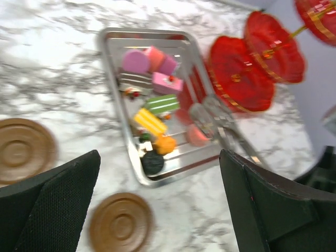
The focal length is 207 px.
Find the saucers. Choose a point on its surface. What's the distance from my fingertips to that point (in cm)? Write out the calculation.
Where the fingertips would meet: pixel (159, 154), depth ~ 14.9 cm
Saucers: pixel (121, 224), depth ~ 33.9 cm
Forward = object depth - fingertip depth = 33.9 - 14.9 = 19.0 cm
Right of the fingertips ~ -7.3 cm
Down from the fingertips ~ 14.0 cm
Total distance = sqrt(forward**2 + right**2 + down**2) = sqrt(19.0**2 + (-7.3)**2 + 14.0**2) = 24.7 cm
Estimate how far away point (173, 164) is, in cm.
42.1
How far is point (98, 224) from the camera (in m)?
0.32
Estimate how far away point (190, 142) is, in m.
0.45
